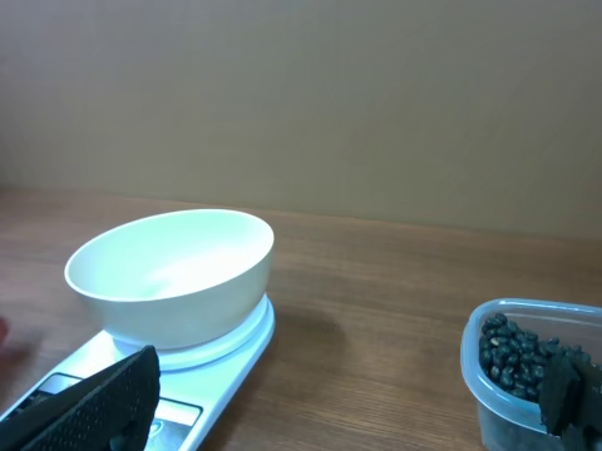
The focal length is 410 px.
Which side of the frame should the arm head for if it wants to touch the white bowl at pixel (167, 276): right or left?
left
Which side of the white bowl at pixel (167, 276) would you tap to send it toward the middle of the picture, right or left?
left
